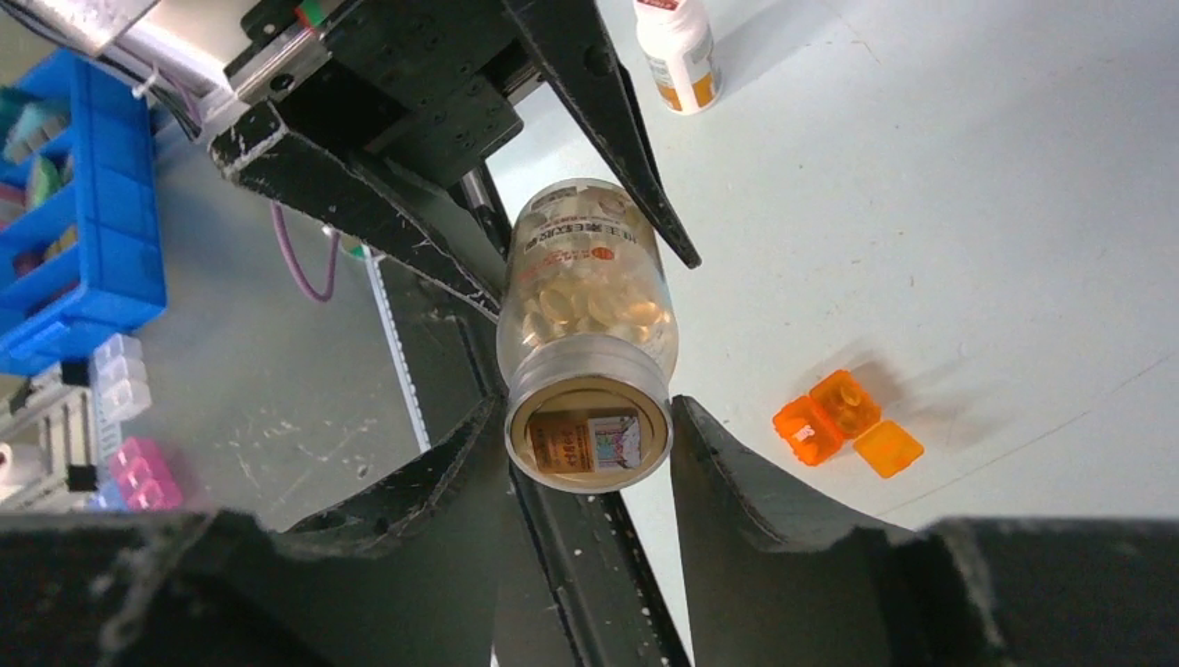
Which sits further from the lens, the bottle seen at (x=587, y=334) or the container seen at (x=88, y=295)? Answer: the container
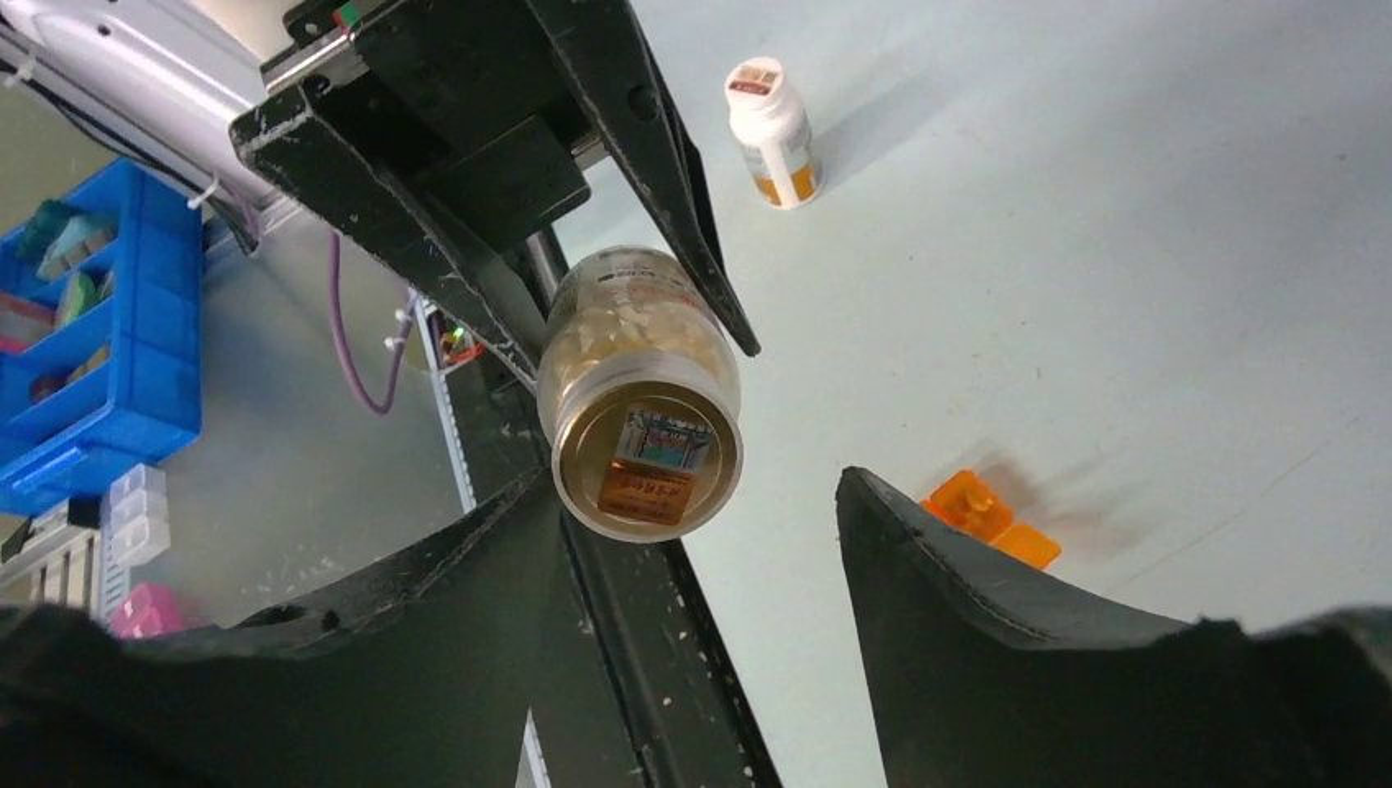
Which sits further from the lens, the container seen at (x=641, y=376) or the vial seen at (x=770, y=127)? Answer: the vial
